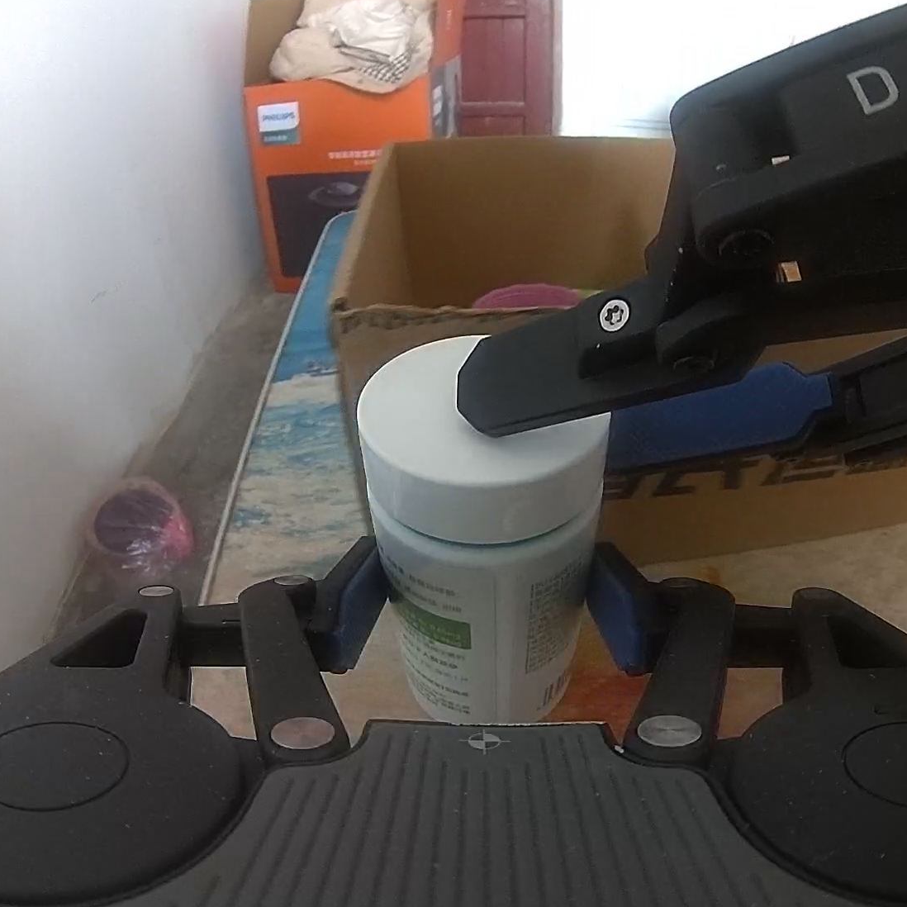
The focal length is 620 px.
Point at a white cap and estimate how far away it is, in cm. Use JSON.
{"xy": [445, 481], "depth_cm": 9.7}
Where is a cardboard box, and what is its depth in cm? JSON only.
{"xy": [317, 137], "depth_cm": 117.2}
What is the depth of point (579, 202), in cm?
33.7
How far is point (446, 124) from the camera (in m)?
1.310
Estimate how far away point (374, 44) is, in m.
1.096
